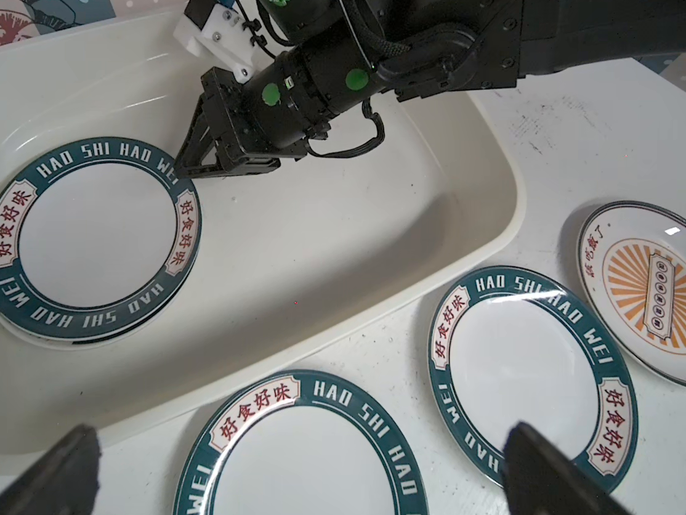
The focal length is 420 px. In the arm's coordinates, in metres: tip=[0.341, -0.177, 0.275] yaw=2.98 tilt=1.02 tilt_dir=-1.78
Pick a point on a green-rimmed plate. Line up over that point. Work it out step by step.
Green-rimmed plate: pixel (526, 361)
Spot straight below the gripper: (267, 470)
Offset right in the image ≈ 0.229 m
Offset up in the image ≈ 0.076 m
Image right, in the arm's axes = (cos(yaw), sin(yaw)) = (cos(2.98), sin(2.98)) = (-0.987, 0.161)
Image up, in the arm's axes = (-sin(yaw), cos(yaw)) = (-0.161, -0.987)
Move = offset right × image right + offset up × image up = 0.229 × (-0.987, 0.161) + 0.076 × (-0.161, -0.987) = (-0.238, -0.038) m
Goal = tip + move = (0.341, -0.177) + (-0.238, -0.038) = (0.103, -0.215) m
Length of the move = √((-0.238)² + (-0.038)²) = 0.241 m
Lined up to begin with (within 0.02 m)? 0.241 ≥ 0.02, so no
